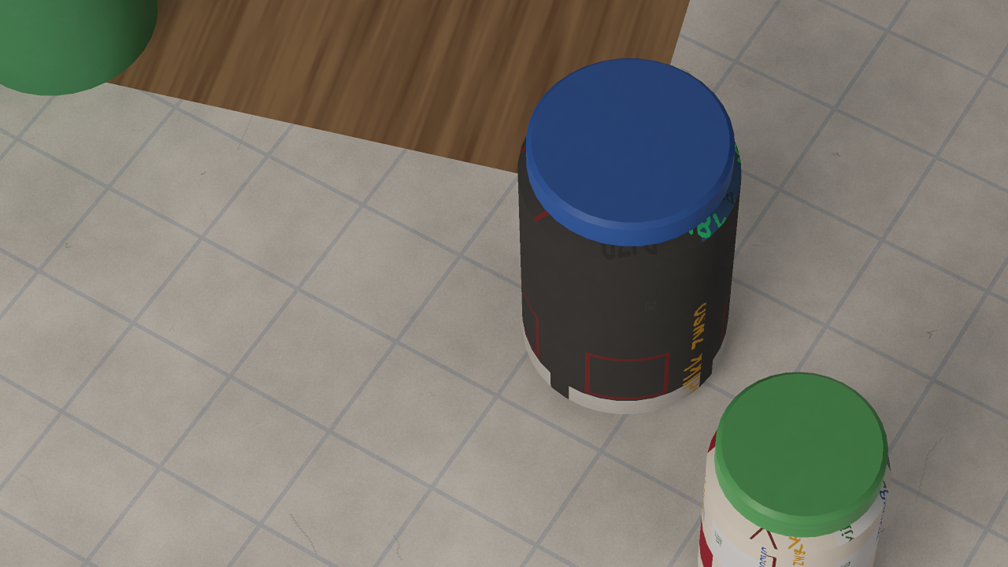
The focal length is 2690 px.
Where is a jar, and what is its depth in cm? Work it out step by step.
Pixel: (628, 235)
Endpoints: (520, 236), (735, 236)
Apparent size = 735 - 520 = 215 px
True size: about 8.2 cm
Distance = focal length * true size / apparent size = 2690 * 8.2 / 215 = 102.6 cm
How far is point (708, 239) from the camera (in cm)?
100.4
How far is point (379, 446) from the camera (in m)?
1.097
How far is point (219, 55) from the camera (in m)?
1.203
